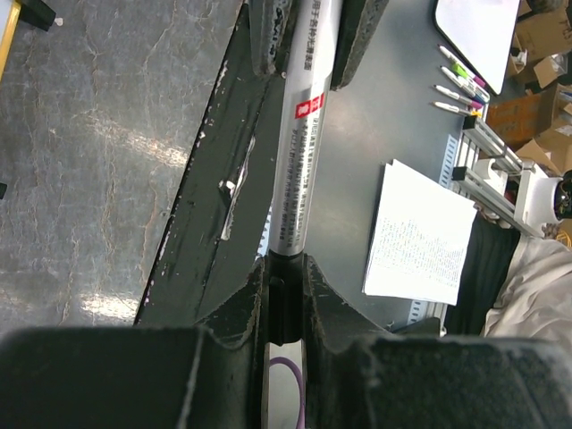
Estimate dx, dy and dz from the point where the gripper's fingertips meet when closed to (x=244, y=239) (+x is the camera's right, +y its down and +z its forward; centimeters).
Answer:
(-5.6, 1.1, 28.3)

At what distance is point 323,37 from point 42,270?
0.344m

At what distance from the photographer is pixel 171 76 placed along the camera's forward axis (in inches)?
14.70

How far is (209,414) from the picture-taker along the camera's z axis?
50 mm

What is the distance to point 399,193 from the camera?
602 millimetres

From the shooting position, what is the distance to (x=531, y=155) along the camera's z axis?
7.337ft

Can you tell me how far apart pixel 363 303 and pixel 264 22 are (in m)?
0.542

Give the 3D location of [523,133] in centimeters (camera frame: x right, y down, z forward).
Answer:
(144.1, -50.9, 215.7)

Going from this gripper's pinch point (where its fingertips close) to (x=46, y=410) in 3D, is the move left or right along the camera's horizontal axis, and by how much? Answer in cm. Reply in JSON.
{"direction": "left", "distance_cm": 1.8}

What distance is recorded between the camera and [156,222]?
0.372 m

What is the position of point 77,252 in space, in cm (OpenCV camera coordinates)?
(-20.3, 3.5, 32.9)

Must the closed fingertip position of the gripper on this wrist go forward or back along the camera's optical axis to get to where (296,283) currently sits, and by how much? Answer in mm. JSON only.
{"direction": "back", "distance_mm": 40}

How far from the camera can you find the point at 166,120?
0.373 metres

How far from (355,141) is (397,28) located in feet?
0.740

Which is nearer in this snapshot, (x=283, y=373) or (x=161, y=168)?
(x=161, y=168)

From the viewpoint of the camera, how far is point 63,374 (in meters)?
0.031

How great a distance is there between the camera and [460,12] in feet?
2.264

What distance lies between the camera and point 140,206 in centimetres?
36.1

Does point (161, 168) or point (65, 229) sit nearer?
point (65, 229)

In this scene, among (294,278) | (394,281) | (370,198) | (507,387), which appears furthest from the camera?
(394,281)

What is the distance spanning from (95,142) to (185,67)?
0.416 ft

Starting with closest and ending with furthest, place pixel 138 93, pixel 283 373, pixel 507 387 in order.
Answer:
pixel 507 387 < pixel 138 93 < pixel 283 373

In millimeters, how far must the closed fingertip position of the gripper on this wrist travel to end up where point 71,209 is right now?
270

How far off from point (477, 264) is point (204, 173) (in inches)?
27.95

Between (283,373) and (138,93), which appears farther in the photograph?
(283,373)

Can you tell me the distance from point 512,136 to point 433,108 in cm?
194.1

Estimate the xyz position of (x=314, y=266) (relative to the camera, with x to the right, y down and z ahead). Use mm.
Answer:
(8, 18, 125)
